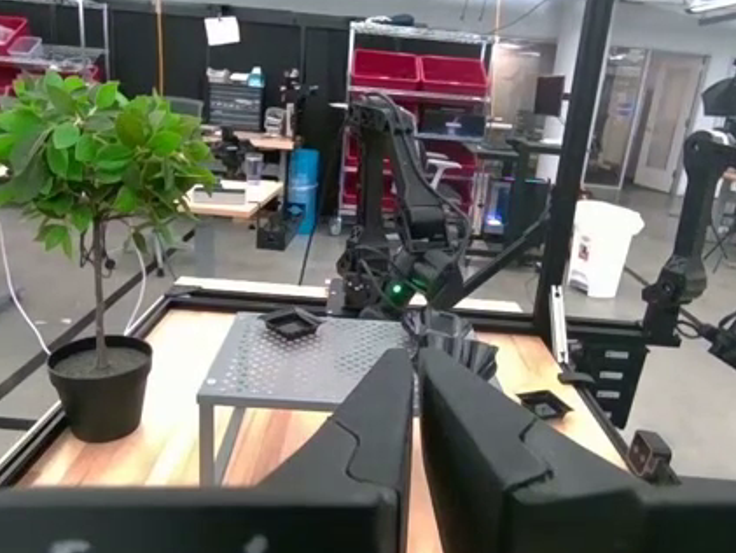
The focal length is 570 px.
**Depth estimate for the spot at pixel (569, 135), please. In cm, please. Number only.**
102.2

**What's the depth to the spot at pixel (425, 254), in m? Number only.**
0.880

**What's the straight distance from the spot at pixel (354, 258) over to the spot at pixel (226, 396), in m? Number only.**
0.542

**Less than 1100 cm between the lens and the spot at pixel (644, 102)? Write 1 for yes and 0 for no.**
1

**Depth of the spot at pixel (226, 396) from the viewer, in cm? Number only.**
55.9

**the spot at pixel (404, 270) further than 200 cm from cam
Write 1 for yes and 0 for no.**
0

